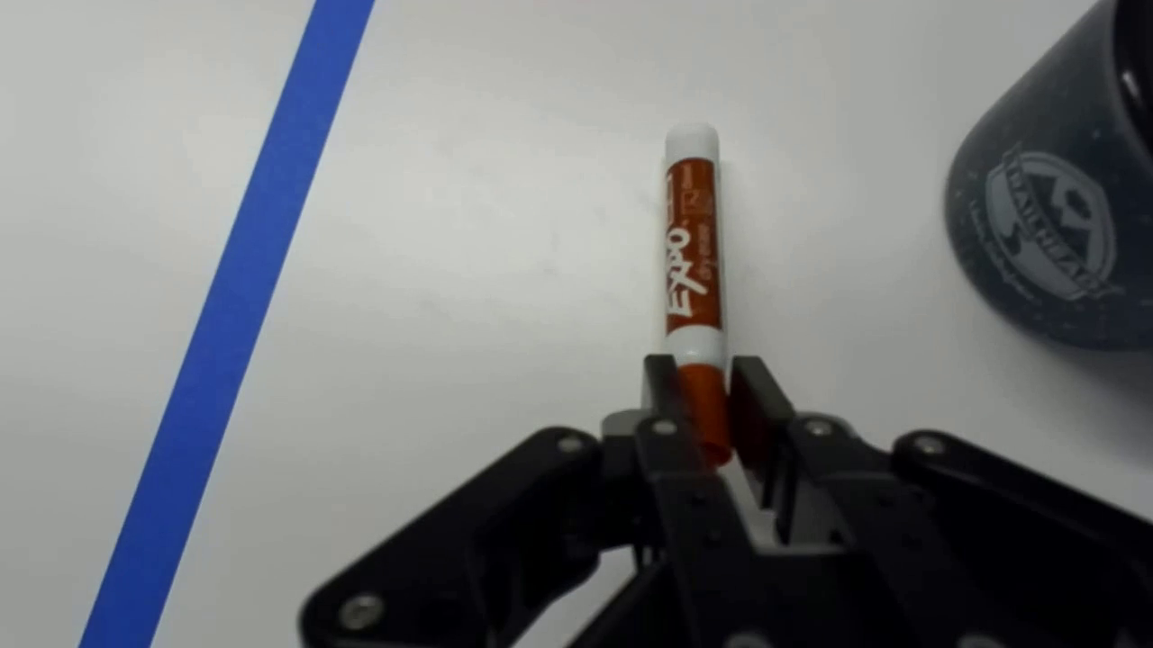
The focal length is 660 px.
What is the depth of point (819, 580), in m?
0.091
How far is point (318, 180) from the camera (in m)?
0.250
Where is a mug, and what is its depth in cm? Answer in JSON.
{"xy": [1037, 224], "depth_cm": 18.7}
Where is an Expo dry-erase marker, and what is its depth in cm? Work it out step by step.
Position in the image: (695, 244)
Opposite edges: (666, 298), (722, 295)
Size in pixels = sqrt((722 - 666)^2 + (298 - 295)^2) = 56 px
True size ≈ 1.6 cm
Distance from the camera = focal length * true size / size in pixels = 660 * 1.6 / 56 = 18.9 cm
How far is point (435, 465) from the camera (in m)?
0.228
